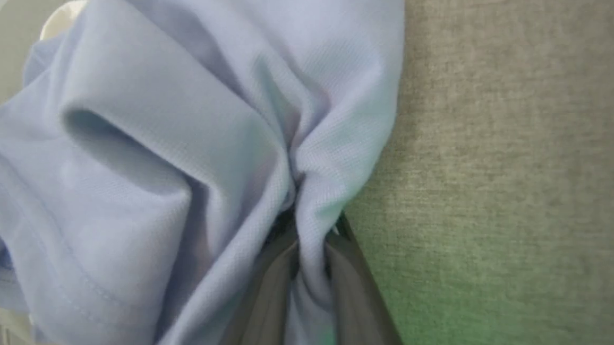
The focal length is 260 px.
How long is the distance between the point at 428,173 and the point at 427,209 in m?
0.013

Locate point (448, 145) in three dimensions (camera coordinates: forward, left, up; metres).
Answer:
(0.089, -0.049, 0.009)

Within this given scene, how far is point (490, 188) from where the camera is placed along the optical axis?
0.083 metres

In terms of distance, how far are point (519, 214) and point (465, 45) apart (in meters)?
0.060

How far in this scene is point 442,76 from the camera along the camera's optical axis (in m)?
0.092

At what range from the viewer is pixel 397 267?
9.2 centimetres

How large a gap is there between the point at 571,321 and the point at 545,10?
98 millimetres

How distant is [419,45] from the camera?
0.096m

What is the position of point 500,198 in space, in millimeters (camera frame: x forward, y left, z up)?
(82, -61, -8)

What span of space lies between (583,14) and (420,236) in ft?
0.291

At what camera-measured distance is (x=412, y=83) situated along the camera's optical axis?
0.314 feet

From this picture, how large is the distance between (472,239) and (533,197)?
0.072 ft

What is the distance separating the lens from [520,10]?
0.084m

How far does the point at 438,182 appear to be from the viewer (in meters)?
0.089

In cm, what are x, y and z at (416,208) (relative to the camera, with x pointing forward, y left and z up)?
(9.1, -3.8, -1.3)

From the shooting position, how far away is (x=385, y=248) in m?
0.094

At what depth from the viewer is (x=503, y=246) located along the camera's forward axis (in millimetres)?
80

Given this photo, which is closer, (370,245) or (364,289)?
(364,289)

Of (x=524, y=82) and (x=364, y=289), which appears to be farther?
(x=524, y=82)
